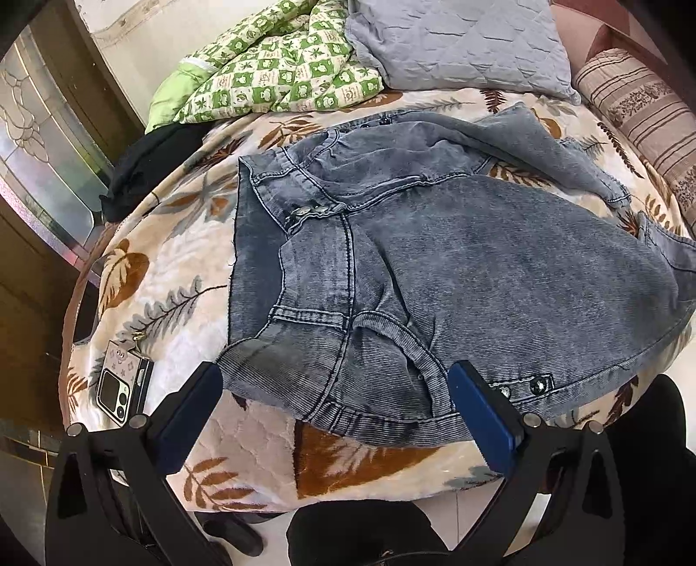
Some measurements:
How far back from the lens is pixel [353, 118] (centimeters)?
I'd say 42.2 cm.
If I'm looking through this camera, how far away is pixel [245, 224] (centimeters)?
29.5 cm, roughly.
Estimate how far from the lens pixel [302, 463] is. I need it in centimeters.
It's roughly 17.3 cm from the lens.
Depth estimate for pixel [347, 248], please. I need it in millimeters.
Pixel [347, 248] sits about 235 mm away.
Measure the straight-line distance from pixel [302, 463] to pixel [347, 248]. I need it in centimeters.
About 18.3 cm, straight-line.
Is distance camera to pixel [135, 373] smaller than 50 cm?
yep
